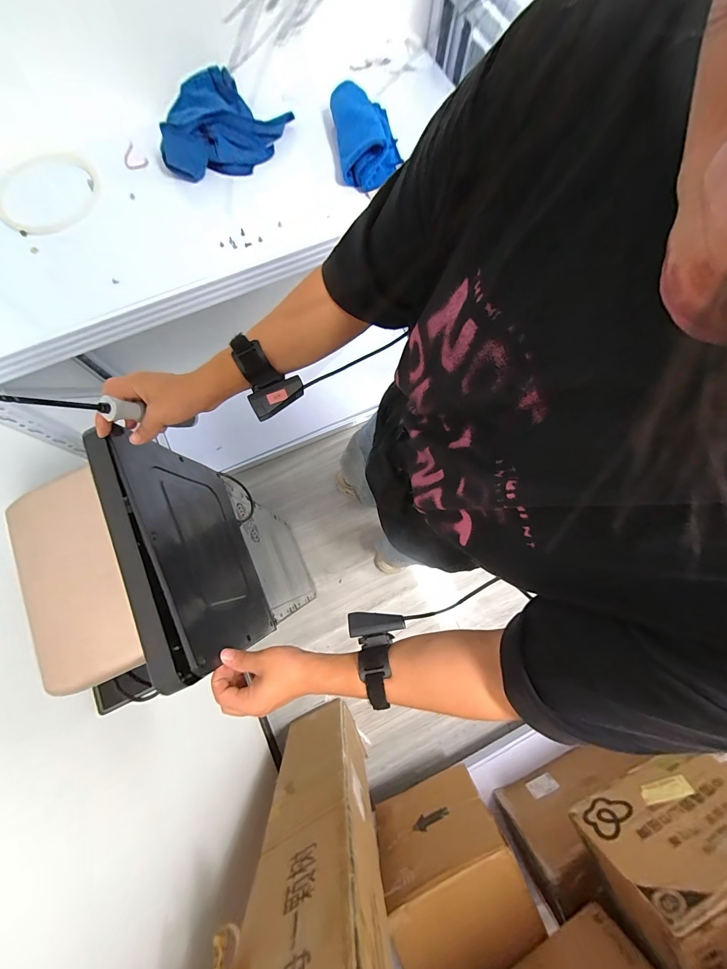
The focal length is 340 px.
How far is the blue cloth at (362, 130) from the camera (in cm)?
64.0
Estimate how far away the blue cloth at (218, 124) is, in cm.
64.3
